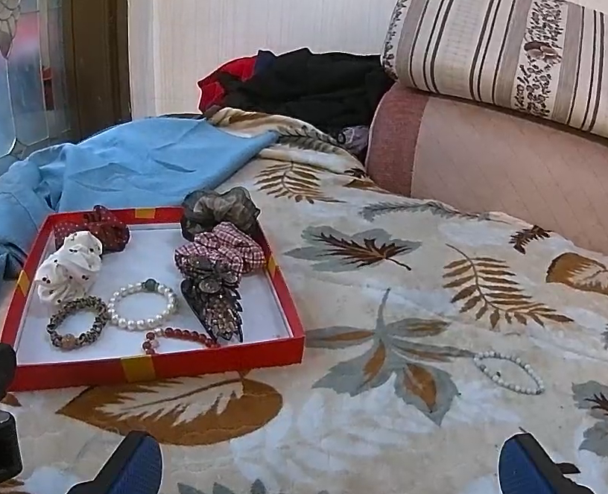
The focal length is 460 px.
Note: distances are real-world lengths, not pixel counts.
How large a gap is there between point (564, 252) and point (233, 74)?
881 millimetres

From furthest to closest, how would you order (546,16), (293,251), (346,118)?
(346,118) → (546,16) → (293,251)

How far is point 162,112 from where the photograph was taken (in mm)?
1437

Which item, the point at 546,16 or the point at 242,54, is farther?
the point at 242,54

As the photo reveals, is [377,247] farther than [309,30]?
No

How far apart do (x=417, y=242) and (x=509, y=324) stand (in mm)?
188

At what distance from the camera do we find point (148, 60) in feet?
4.423

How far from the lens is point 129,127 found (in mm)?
882

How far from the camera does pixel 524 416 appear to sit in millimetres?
333

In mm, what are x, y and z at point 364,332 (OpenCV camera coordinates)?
(57, 80, 421)

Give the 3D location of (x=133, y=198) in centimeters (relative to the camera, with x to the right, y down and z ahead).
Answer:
(-24.9, -7.5, 63.5)

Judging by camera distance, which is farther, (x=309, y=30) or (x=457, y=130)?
(x=309, y=30)

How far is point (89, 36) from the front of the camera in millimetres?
1148

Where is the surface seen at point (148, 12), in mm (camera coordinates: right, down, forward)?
(-499, -765, 1273)

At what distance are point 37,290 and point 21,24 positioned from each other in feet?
3.113

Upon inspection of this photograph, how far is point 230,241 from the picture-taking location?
485 millimetres

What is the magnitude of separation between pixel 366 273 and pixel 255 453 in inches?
10.59

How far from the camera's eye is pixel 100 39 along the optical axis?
1187mm

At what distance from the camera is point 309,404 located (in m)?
0.339

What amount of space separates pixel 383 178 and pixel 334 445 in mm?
608

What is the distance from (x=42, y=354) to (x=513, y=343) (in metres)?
0.448

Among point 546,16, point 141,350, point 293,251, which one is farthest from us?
point 546,16

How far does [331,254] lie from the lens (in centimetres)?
55.7
